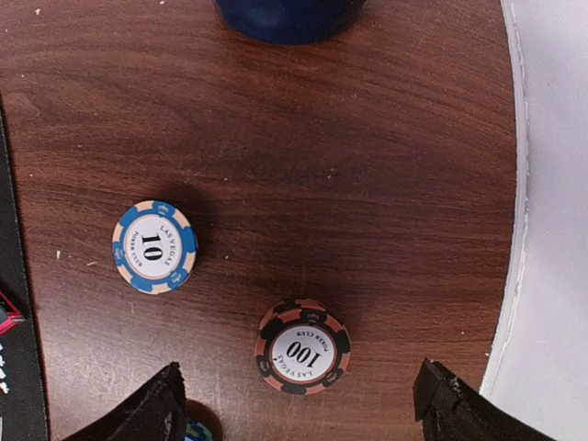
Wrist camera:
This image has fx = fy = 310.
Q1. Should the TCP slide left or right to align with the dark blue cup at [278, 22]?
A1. The answer is left.

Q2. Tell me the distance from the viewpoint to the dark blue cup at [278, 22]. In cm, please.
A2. It's about 11.9 cm away.

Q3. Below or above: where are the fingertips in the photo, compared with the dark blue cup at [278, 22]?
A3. The fingertips appear below the dark blue cup at [278, 22] in the photo.

